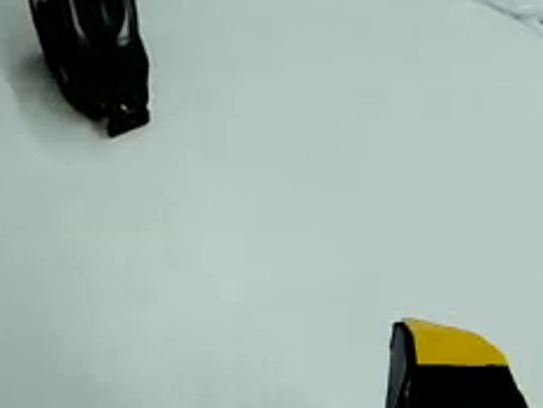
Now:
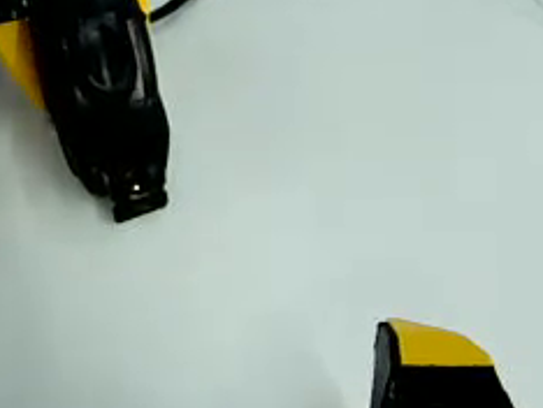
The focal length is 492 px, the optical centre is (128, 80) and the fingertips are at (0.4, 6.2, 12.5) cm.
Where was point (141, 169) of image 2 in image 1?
[127, 93]
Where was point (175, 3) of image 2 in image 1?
out of view
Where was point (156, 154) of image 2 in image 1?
[138, 82]
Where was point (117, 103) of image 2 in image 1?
[108, 39]
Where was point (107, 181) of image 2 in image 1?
[102, 100]
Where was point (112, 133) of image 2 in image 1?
[101, 64]
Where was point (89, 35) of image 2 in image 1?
out of view
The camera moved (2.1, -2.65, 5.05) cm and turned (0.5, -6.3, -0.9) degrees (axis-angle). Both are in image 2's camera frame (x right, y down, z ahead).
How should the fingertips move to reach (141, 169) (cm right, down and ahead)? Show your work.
Same point in image 1: (127, 93)
Lens distortion: small
Corrected for the turn = (127, 93) rotated by (-0.5, 6.3, 0.9) degrees = (181, 98)
Shift in y = 98 − 169 = -71 px
Pixels from centre = 98 − 80 = 18 px
Depth = (focal length × move down − pixels from centre × move ahead) ÷ shift = (492 × (-2.65) − 18 × 5.05) ÷ (-71) = (-1303.8 − 90.9) ÷ (-71) = -1394.7 ÷ (-71) = 19.6 cm
Right of the camera = (x − centre x) × depth ÷ focal length = (141 − 128) × 19.6 ÷ 492 = 0.5 cm
Down from the camera = (y − centre y) × depth ÷ focal length = (169 − 80) × 19.6 ÷ 492 = 3.5 cm
Offset = (right, down, depth) − fingertips = (0.5, 3.5, 19.6) − (0.4, 6.2, 12.5) = (0.1, -2.7, 7.1) cm
Between the fingers? no
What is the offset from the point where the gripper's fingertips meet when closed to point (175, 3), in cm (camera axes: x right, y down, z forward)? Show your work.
Same point in image 1: out of view, so can't triangulate
Estimated depth ≈ 33.9 cm
Right of the camera = (x − centre x) × depth ÷ focal length = (175 − 128) × 33.9 ÷ 492 = 3.2 cm
Down from the camera = (y − centre y) × depth ÷ focal length = (3 − 80) × 33.9 ÷ 492 = -5.3 cm
Offset = (right, down, depth) − fingertips = (3.2, -5.3, 33.9) − (0.4, 6.2, 12.5) = (2.8, -11.5, 21.4) cm
Between the fingers? no
